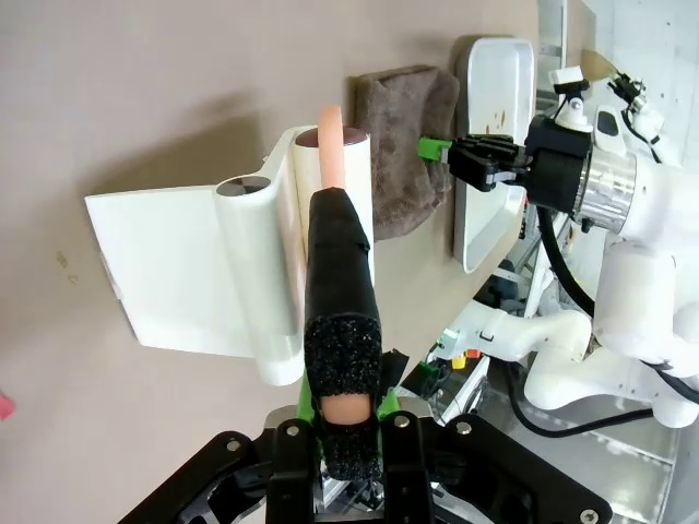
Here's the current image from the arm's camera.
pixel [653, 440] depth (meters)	2.63
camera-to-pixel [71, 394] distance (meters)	0.19
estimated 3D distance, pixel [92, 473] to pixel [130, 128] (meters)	0.23
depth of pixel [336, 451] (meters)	0.12
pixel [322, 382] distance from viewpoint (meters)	0.11
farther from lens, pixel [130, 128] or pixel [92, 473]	pixel [92, 473]
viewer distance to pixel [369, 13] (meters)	0.29
